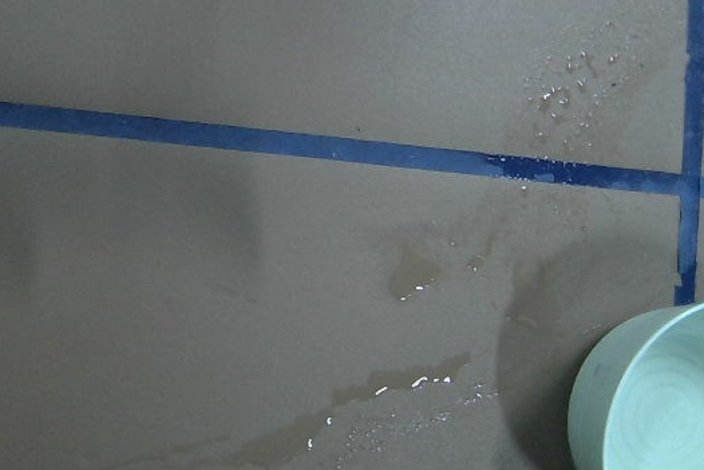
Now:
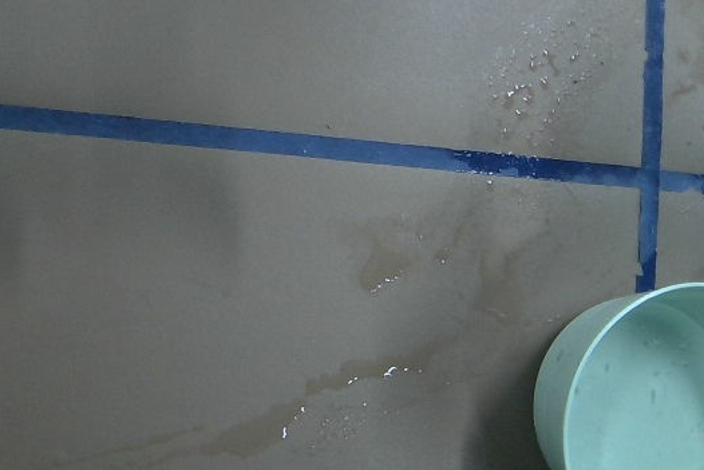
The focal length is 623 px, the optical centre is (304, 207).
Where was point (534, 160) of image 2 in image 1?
[571, 165]
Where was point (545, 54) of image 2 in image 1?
[583, 55]
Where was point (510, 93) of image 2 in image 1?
[546, 95]
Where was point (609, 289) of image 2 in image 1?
[647, 300]
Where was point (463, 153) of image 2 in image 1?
[497, 157]
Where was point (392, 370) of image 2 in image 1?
[422, 381]
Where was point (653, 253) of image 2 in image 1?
[693, 263]
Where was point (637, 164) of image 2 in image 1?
[678, 170]
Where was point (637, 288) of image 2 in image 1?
[676, 299]
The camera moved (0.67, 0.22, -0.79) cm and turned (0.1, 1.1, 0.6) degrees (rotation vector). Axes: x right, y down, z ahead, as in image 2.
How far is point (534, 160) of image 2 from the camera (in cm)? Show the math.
Same point in image 1: (571, 165)
Lens distortion: small
Corrected for the turn = (571, 165) rotated by (-0.1, -1.1, -0.6) degrees = (556, 164)
Disparity in x = 556 - 534 = 22 px
Pixels from centre = 556 - 304 = 252 px
Depth = (focal length * move right - pixels from centre * move ahead) / disparity = (623 * 0.67 - 252 * (-0.79)) / 22 = (417.41 - (-199.08)) / 22 = 616.49 / 22 = 28.0 cm
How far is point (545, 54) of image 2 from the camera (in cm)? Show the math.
Same point in image 1: (583, 55)
Lens distortion: small
Corrected for the turn = (583, 55) rotated by (-0.1, -1.1, -0.6) degrees = (567, 55)
Disparity in x = 567 - 545 = 22 px
Pixels from centre = 567 - 304 = 263 px
Depth = (focal length * move right - pixels from centre * move ahead) / disparity = (623 * 0.67 - 263 * (-0.79)) / 22 = (417.41 - (-207.77)) / 22 = 625.18 / 22 = 28.4 cm
